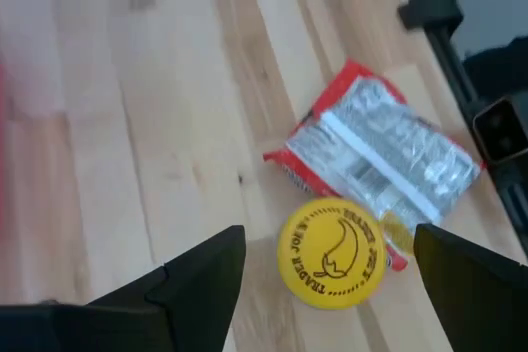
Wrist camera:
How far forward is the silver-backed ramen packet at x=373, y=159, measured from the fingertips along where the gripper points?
125 mm
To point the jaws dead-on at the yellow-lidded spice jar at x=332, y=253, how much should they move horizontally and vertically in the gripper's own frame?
right by 1 mm and down by 20 mm
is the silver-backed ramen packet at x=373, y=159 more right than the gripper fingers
yes
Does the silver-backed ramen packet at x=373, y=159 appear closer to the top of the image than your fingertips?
yes
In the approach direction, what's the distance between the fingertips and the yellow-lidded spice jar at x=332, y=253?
23 mm
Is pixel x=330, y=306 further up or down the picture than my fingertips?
down
